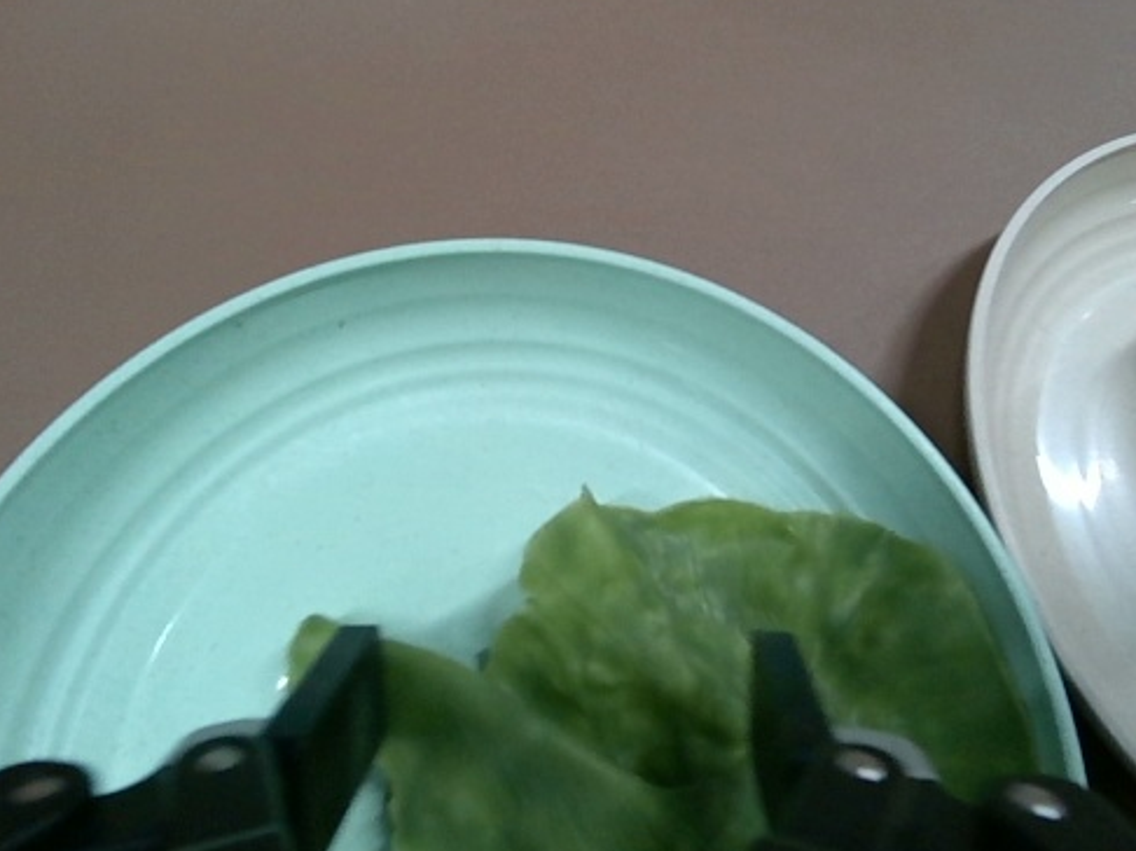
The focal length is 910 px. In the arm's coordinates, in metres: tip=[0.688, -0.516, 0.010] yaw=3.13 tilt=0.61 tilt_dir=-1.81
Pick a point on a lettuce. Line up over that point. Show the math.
Lettuce: at (686, 695)
Where the gripper would land: (565, 696)
Error right in the picture ≈ 0.020 m
Error up in the picture ≈ -0.002 m
Picture right, in the arm's axes = (cos(yaw), sin(yaw)) = (cos(3.13), sin(3.13)) = (-1.000, 0.012)
Picture up, in the arm's axes = (-sin(yaw), cos(yaw)) = (-0.012, -1.000)
Move = error right × picture right + error up × picture up = 0.020 × (-1.000, 0.012) + (-0.002) × (-0.012, -1.000) = (-0.020, 0.002) m
Goal = tip + move = (0.688, -0.516) + (-0.020, 0.002) = (0.668, -0.514) m
Distance to move = √((-0.020)² + 0.002²) = 0.02010 m
Lined up before moving (within 0.02 m)? 0.02010 ≥ 0.02, so no
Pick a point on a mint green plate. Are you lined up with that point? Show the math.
Mint green plate: at (405, 461)
Where the gripper would land: (565, 696)
Error right in the picture ≈ -0.033 m
Error up in the picture ≈ 0.046 m
Picture right, in the arm's axes = (cos(yaw), sin(yaw)) = (cos(3.13), sin(3.13)) = (-1.000, 0.012)
Picture up, in the arm's axes = (-sin(yaw), cos(yaw)) = (-0.012, -1.000)
Move = error right × picture right + error up × picture up = -0.033 × (-1.000, 0.012) + 0.046 × (-0.012, -1.000) = (0.032, -0.046) m
Goal = tip + move = (0.688, -0.516) + (0.032, -0.046) = (0.720, -0.562) m
Distance to move = √(0.032² + (-0.046)²) = 0.056 m
Lined up (within 0.02 m)? 0.056 ≥ 0.02, so no
